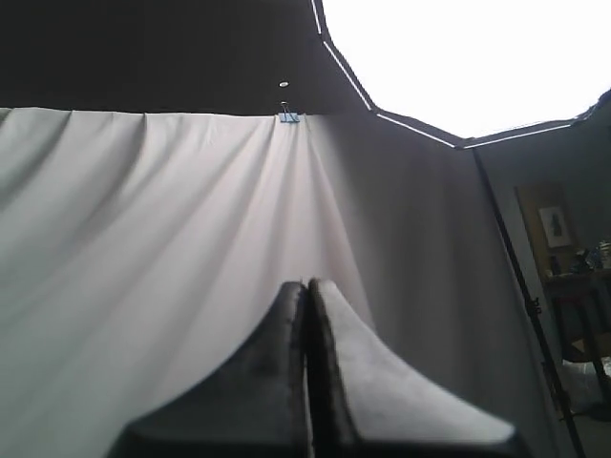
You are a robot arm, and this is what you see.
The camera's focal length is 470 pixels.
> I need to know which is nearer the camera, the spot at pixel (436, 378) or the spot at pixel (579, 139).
spot at pixel (436, 378)
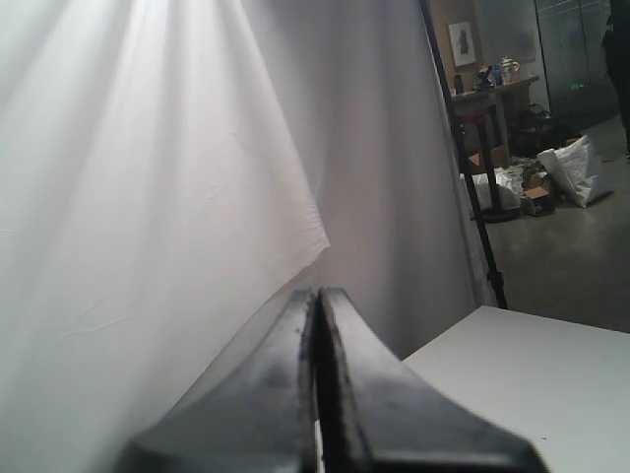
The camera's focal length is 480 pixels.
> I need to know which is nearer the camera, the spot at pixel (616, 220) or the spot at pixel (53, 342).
spot at pixel (53, 342)
